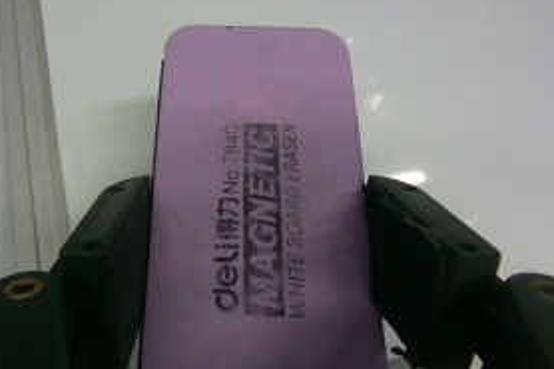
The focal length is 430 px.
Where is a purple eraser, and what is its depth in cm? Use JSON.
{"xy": [266, 360], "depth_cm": 7.8}
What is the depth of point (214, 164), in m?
0.09
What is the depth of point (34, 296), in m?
0.06
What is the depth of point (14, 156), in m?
0.16
